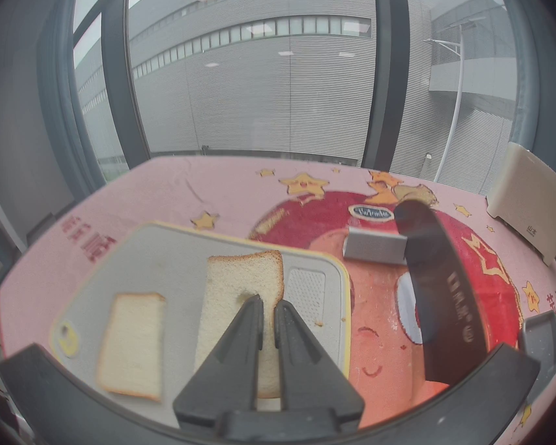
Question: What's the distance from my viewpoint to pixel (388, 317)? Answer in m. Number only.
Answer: 0.115

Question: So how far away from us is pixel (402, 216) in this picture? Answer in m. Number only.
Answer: 0.146

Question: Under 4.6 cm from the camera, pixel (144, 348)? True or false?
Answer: false

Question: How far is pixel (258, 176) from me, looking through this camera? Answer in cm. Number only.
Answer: 31.6

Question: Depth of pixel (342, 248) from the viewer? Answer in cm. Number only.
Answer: 17.4

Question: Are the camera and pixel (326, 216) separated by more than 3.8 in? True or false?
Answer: true

